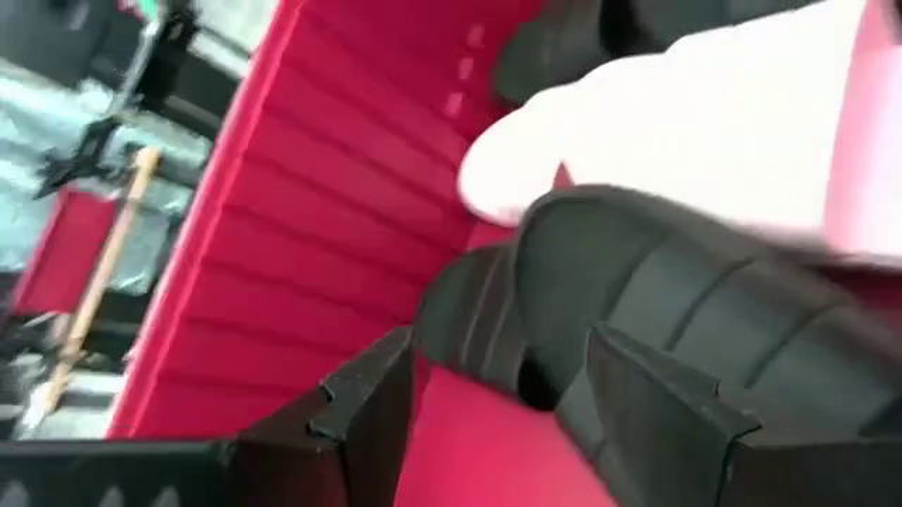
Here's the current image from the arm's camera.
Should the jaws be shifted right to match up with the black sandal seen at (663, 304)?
Yes.
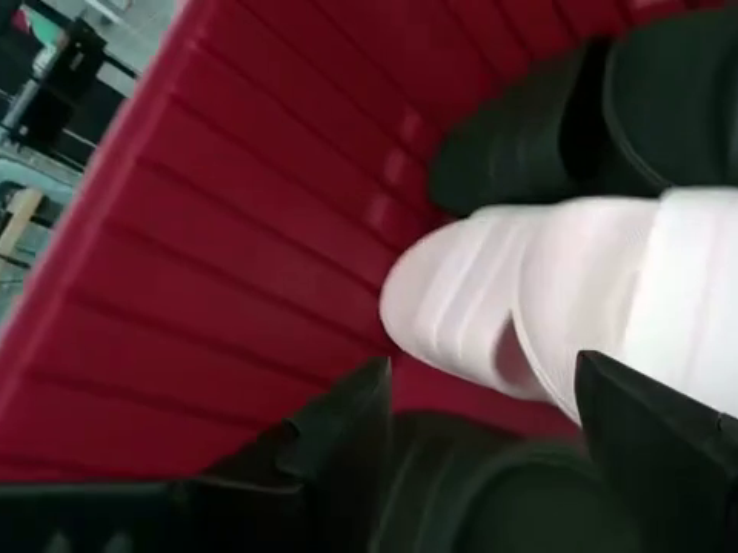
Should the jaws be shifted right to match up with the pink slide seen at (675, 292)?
Yes.
